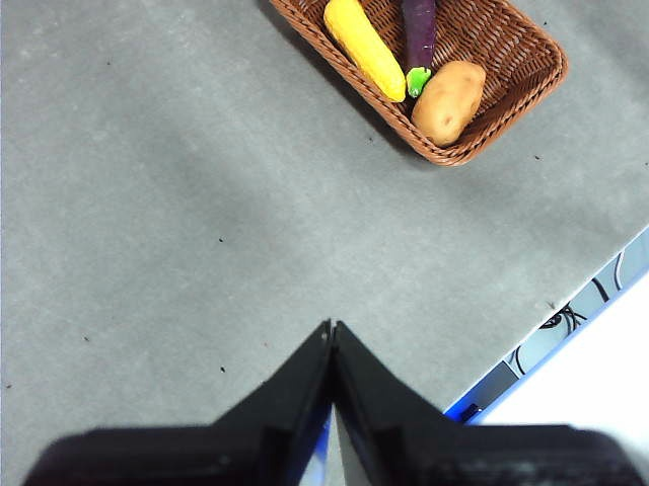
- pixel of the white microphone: White microphone not visible.
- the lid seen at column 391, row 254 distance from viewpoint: Not found.
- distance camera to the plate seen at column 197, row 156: Not in the image.
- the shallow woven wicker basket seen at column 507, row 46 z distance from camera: 50.1 cm.
